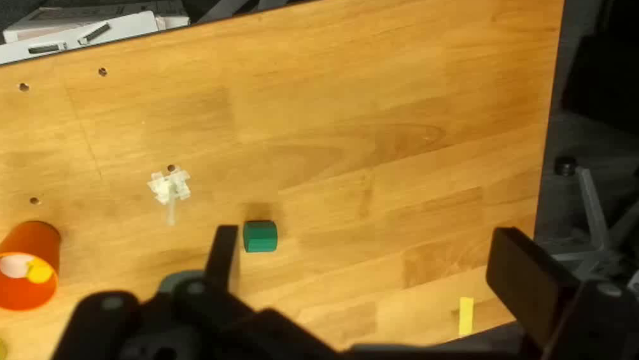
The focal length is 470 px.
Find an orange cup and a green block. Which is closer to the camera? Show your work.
Orange cup: pixel (34, 237), depth ≈ 51.3 cm
Green block: pixel (260, 234), depth ≈ 57.6 cm
Depths: 51.3 < 57.6
Answer: orange cup
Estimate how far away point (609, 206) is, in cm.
177.4
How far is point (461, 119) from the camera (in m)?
0.61
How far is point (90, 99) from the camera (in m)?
0.50
